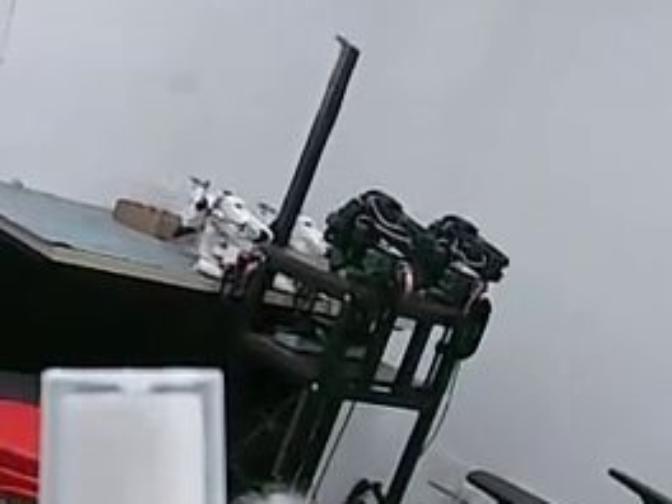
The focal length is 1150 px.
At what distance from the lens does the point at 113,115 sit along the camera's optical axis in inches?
82.20

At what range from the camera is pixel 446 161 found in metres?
2.485

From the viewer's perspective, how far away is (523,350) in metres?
2.292

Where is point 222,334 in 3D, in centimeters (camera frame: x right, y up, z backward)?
(-17.7, -12.9, -180.2)

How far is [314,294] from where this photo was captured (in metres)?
1.764

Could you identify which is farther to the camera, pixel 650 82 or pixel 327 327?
pixel 650 82

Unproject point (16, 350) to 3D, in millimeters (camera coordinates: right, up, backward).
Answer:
(-520, -158, -1825)

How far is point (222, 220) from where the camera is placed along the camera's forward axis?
182.3 centimetres

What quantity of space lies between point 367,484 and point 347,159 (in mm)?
713

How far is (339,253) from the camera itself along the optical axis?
1720 mm

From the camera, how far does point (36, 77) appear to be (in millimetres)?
1964

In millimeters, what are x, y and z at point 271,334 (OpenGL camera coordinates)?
(-97, -124, -1738)

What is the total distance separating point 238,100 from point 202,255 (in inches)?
21.54

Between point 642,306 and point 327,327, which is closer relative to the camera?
point 327,327

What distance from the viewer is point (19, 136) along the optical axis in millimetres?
1967

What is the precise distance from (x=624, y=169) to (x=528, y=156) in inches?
8.08

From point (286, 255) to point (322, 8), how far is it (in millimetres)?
820

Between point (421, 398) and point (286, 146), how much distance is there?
0.759 m

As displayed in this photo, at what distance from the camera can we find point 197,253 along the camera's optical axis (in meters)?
1.826

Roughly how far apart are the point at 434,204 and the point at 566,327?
0.423 metres
